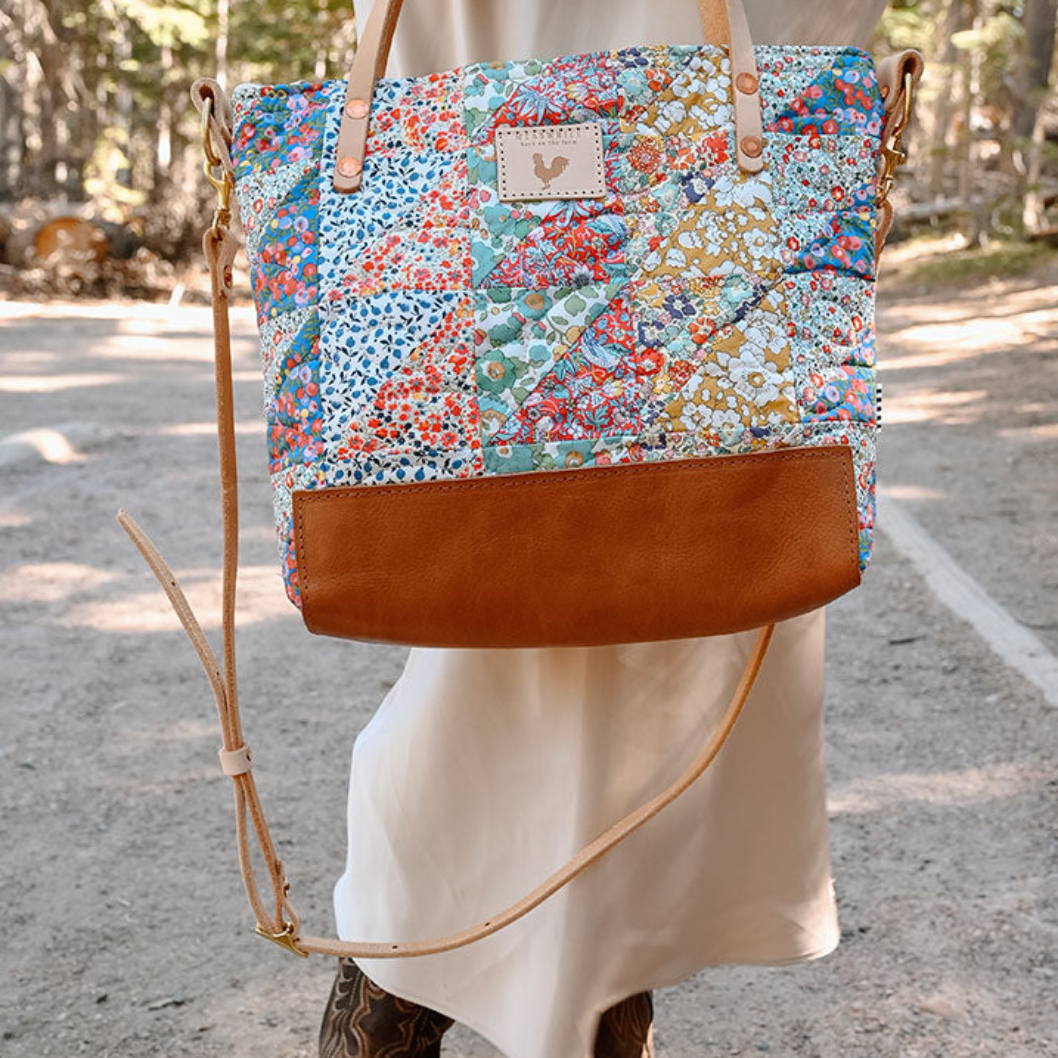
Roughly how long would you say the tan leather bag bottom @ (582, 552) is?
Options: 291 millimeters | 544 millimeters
291 millimeters
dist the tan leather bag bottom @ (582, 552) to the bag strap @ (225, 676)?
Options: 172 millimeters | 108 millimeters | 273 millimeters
273 millimeters
